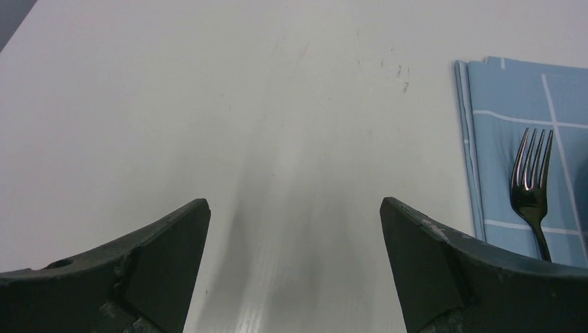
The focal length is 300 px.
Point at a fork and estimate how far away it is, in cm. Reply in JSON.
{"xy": [530, 191], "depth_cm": 19.9}
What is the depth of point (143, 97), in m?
0.23
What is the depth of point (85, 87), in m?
0.24
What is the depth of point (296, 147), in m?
0.22
